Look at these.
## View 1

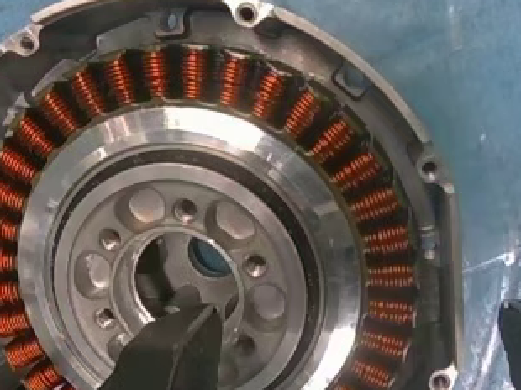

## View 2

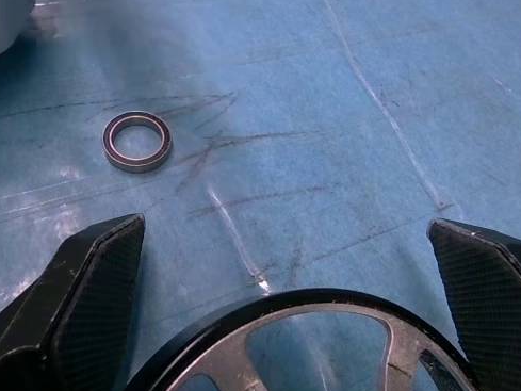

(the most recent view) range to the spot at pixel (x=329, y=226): 13 centimetres
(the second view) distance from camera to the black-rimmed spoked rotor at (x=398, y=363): 8 centimetres
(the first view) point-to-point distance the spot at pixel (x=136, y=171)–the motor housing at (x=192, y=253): 2 centimetres
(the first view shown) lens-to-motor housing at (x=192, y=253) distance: 12 centimetres
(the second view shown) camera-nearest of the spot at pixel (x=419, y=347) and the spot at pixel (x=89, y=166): the spot at pixel (x=419, y=347)
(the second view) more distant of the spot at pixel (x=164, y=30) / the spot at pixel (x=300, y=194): the spot at pixel (x=164, y=30)
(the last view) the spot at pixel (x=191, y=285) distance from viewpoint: 11 centimetres
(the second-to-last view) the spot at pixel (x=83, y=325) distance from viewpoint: 12 centimetres
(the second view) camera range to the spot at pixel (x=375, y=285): 12 centimetres
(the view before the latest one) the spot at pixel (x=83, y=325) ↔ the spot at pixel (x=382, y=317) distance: 5 centimetres
